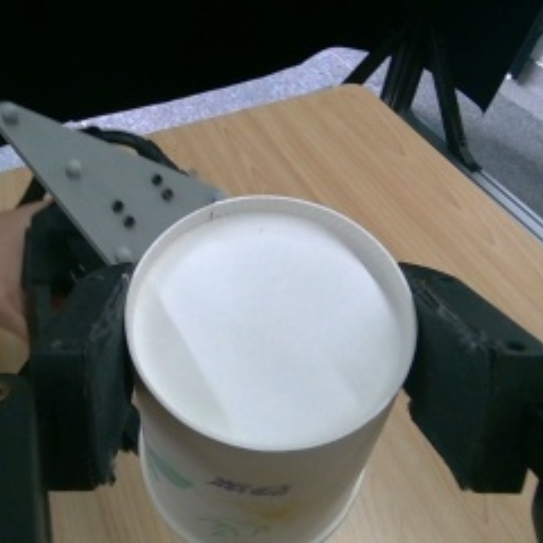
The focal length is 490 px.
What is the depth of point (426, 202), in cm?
49.9
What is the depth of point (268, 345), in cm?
8.5
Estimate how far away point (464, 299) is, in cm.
8.5
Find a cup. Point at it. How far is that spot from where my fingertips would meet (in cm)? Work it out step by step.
Where the fingertips would meet: pixel (259, 299), depth ≈ 11.2 cm
Cup: pixel (270, 308), depth ≈ 8.9 cm
Ahead = object depth - fingertip depth = 8.9 - 11.2 = -2.3 cm
Right of the fingertips ≈ 0.0 cm
Down from the fingertips ≈ 0.0 cm
Total distance = √(ahead² + right² + down²) = √((-2.3)² + 0.0² + 0.0²) = 2.3 cm
